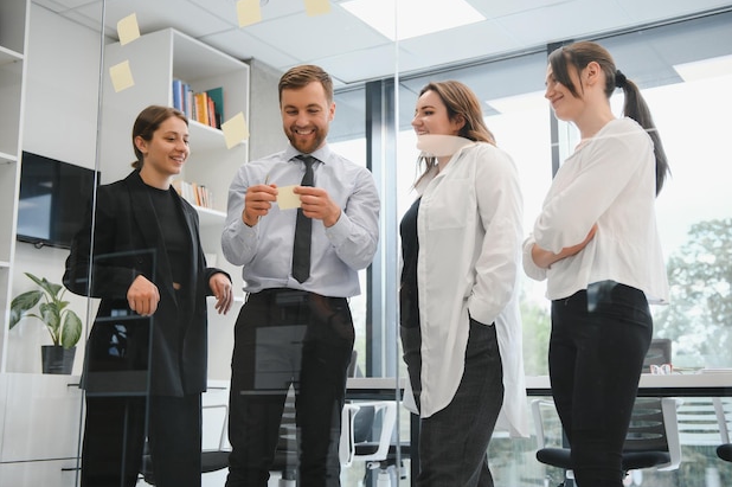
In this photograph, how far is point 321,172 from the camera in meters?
2.51

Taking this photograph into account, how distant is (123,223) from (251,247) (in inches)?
26.9

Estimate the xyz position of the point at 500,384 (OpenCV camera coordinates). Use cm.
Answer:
(33, 34, 202)

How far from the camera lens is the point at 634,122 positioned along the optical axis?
2044 mm

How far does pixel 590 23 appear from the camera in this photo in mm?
2211

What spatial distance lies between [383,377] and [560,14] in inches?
45.0

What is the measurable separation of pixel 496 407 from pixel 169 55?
176 centimetres

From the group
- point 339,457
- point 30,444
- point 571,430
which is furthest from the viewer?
point 30,444

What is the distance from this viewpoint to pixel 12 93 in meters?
3.16

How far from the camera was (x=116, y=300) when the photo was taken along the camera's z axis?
115 inches

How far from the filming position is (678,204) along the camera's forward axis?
81.0 inches

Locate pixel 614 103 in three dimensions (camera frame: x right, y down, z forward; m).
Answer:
(0.62, -0.35, 2.08)

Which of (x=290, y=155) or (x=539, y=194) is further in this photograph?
(x=290, y=155)

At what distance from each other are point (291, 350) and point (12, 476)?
1213mm

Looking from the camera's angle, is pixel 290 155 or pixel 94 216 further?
pixel 94 216

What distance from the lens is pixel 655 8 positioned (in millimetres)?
2205

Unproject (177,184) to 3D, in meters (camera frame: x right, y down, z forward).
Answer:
(-0.64, -0.20, 2.82)

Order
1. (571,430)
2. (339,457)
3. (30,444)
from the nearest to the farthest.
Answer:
(571,430), (339,457), (30,444)

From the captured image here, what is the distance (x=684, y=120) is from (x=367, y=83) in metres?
0.96

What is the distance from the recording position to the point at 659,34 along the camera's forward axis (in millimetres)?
2176

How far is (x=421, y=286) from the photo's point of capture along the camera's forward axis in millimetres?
2250

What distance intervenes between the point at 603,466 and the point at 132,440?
161 cm

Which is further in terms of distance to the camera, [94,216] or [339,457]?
[94,216]
